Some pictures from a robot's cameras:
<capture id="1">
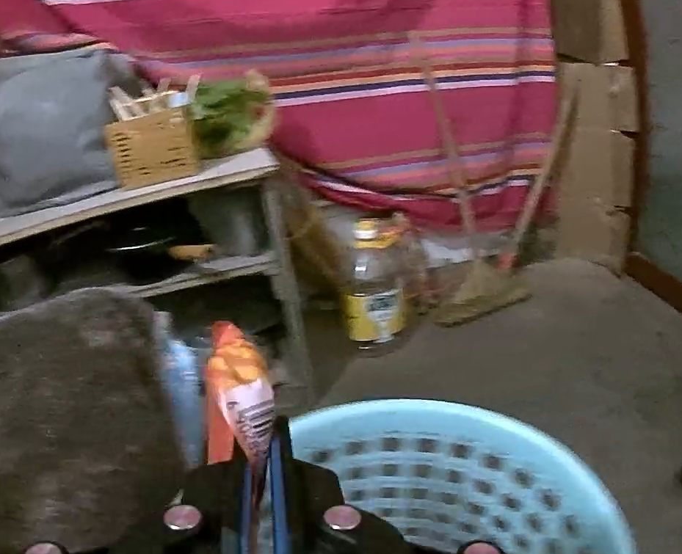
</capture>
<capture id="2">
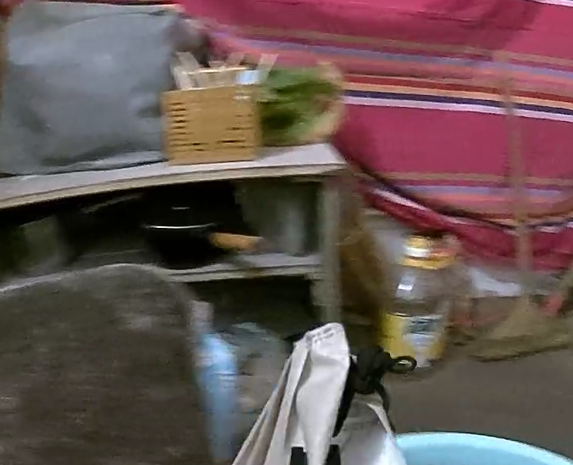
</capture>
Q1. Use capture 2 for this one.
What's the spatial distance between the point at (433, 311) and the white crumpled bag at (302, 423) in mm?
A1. Best guess: 1023 millimeters.

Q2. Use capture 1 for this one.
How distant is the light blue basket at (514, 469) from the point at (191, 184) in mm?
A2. Roughly 674 millimeters.

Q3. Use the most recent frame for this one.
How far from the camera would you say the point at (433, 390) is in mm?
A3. 1041 millimeters.

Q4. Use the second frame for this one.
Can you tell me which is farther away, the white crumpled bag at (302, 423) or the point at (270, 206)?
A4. The farther one is the point at (270, 206).

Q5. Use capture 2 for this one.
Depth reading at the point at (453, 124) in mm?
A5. 1187 millimeters.

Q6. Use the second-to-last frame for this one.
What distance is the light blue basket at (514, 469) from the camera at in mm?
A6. Close to 254 millimeters.

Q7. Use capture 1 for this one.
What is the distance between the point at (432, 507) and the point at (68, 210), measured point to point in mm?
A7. 778 millimeters

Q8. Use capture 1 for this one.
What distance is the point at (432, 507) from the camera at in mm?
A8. Somewhere near 301 millimeters.

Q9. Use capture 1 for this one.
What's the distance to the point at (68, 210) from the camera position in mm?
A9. Somewhere near 730 millimeters.

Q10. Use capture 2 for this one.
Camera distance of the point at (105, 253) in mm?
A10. Roughly 990 millimeters from the viewpoint.

